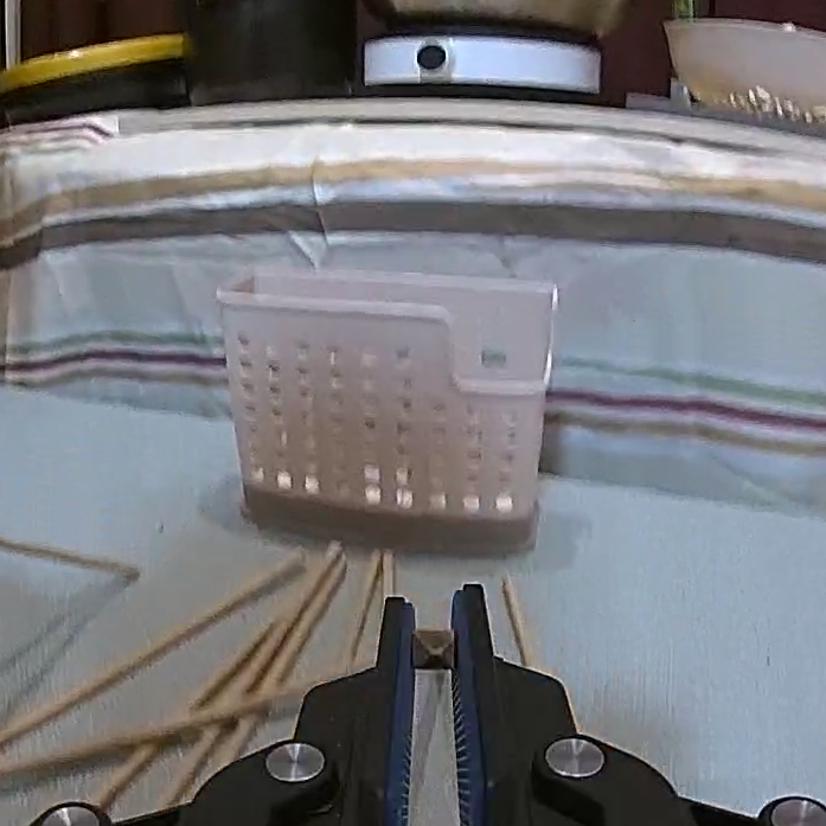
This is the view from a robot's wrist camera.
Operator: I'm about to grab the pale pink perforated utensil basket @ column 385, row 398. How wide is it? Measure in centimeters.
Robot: 17.8 cm
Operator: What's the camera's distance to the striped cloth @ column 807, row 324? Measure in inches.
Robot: It's about 18.8 in away.
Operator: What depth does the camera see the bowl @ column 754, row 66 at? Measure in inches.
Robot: The depth is 19.2 in.
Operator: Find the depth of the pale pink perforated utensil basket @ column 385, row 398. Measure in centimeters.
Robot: Around 38.5 cm.
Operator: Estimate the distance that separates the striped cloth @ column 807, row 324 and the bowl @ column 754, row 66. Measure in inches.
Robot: I get 8.6 in.
